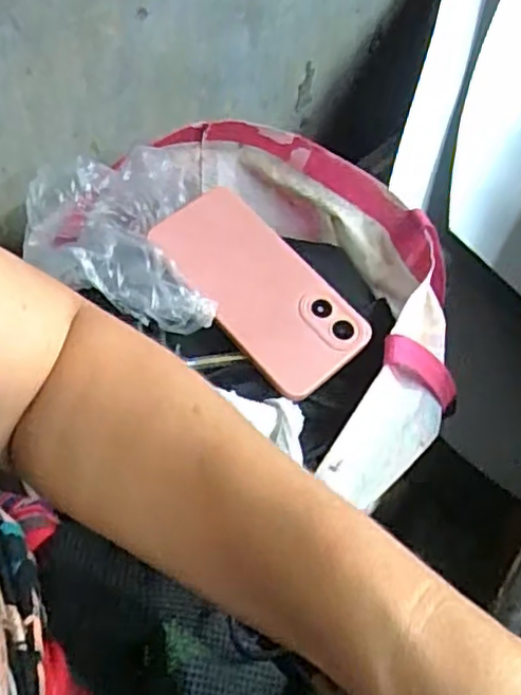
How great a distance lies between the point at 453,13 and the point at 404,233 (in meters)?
0.578

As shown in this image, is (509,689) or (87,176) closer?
(509,689)

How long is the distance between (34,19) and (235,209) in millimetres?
222

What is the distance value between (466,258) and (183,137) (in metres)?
0.325

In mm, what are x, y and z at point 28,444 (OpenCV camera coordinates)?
(-99, 41, 291)

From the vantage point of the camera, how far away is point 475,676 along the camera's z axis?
175 mm

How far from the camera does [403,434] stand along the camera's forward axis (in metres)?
0.444

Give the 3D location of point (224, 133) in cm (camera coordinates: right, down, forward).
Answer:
(-3.0, -17.7, 54.1)

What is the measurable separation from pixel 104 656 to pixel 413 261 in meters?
0.332

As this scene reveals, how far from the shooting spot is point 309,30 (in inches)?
30.14

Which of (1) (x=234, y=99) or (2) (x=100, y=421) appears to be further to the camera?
(1) (x=234, y=99)

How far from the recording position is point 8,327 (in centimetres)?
25.9

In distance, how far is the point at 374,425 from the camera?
0.432 m

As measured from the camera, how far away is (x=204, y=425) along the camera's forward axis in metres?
0.254

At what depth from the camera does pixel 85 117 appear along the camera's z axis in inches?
23.50

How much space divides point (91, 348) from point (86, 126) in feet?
1.260

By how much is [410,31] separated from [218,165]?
49.0 cm

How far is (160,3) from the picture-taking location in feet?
1.933

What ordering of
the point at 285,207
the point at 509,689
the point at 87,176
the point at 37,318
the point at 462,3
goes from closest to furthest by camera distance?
the point at 509,689 → the point at 37,318 → the point at 87,176 → the point at 285,207 → the point at 462,3

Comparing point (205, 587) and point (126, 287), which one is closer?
point (205, 587)

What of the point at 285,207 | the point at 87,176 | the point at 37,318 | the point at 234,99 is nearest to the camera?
the point at 37,318

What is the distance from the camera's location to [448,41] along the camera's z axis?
905 mm

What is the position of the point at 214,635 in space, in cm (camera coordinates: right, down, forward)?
(-2.5, 15.1, 36.8)
